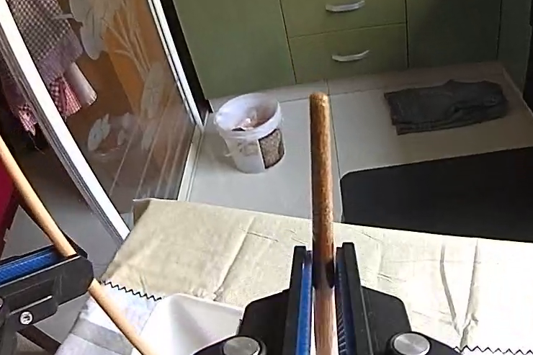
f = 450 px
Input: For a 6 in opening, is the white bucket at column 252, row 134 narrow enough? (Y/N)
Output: N
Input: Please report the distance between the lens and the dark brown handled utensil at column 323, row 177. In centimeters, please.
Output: 13.7 cm or so.
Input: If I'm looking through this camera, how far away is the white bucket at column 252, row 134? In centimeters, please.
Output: 150.1 cm.
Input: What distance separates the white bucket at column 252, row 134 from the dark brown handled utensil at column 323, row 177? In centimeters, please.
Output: Around 138.4 cm.
